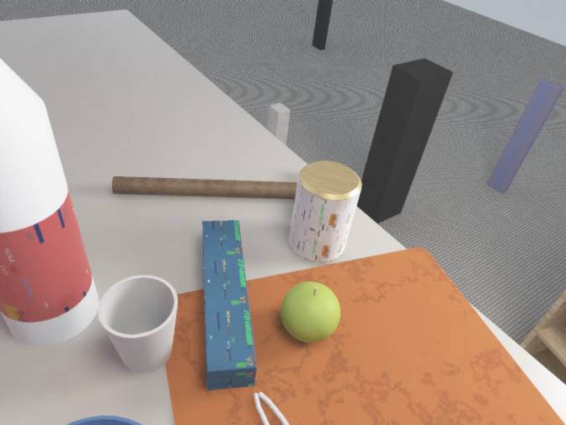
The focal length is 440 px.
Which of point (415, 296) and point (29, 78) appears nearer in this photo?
point (415, 296)

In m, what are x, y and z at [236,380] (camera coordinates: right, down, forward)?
(-0.044, 0.157, 0.406)

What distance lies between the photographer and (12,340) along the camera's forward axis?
16.91 inches

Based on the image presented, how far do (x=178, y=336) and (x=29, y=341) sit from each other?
14.4 centimetres

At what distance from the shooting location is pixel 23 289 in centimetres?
37.2

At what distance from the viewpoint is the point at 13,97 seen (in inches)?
11.60

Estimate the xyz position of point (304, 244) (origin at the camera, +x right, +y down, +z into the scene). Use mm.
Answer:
(26, 39, 535)

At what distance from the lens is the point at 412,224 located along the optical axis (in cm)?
194.0

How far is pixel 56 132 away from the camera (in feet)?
2.335

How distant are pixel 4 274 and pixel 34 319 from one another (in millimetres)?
64

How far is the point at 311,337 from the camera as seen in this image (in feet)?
1.425

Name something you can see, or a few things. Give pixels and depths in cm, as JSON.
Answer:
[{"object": "hammer", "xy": [203, 187], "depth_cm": 60.9}, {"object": "box", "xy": [226, 309], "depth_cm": 44.0}, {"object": "cup", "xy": [141, 315], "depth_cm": 43.3}]

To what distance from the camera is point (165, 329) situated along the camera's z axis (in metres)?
0.377

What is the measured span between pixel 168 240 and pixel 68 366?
0.188 m

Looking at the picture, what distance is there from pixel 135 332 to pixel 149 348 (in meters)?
0.067

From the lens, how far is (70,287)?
0.403 metres
